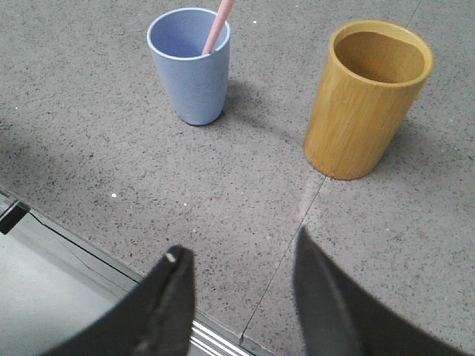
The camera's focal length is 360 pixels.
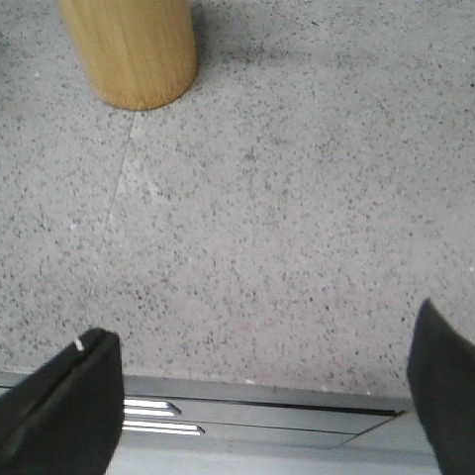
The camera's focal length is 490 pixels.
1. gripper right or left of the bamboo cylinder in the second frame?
Right.
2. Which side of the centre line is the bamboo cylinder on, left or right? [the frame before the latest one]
Right.
